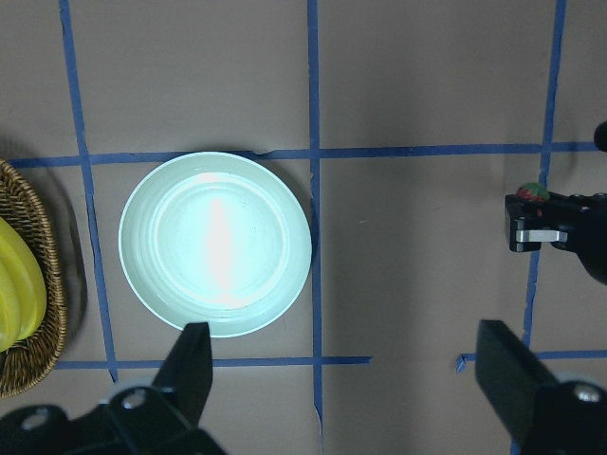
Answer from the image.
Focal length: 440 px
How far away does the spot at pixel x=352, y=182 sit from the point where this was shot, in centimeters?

46.3 cm

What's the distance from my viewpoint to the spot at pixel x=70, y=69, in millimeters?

437 mm

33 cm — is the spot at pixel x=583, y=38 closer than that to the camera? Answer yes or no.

No

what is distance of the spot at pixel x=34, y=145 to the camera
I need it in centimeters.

45.4 cm

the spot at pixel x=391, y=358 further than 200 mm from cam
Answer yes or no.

Yes

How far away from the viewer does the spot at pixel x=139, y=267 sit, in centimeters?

46.7 cm

